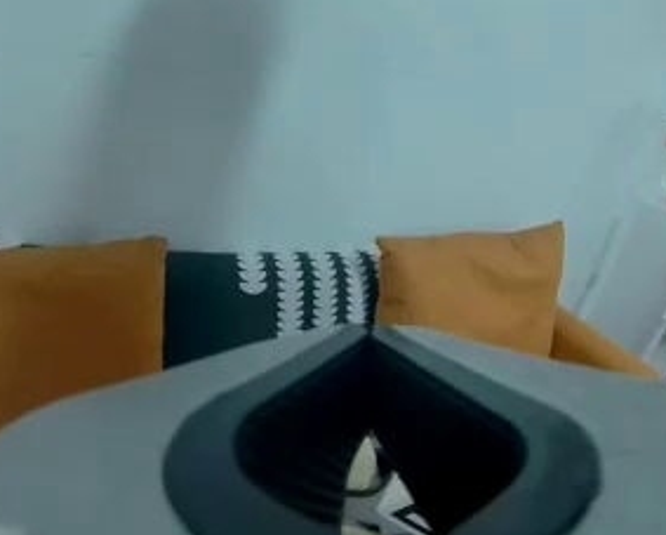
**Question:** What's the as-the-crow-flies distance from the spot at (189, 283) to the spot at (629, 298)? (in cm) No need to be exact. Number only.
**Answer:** 151

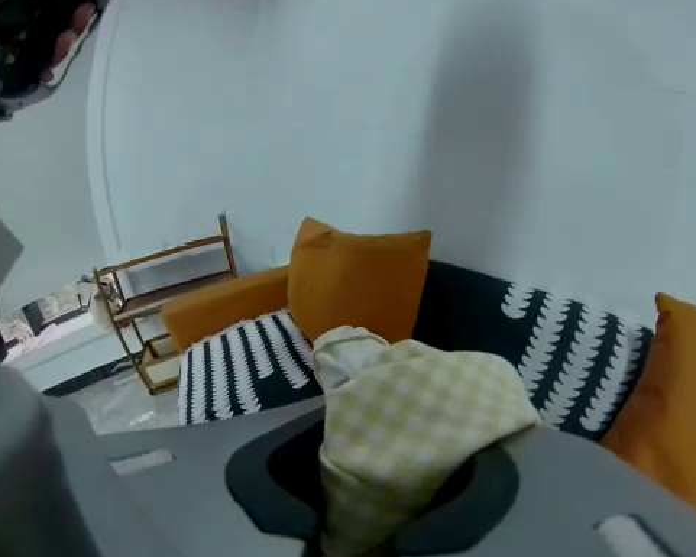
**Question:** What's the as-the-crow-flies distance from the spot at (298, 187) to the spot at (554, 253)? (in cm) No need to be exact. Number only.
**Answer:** 97

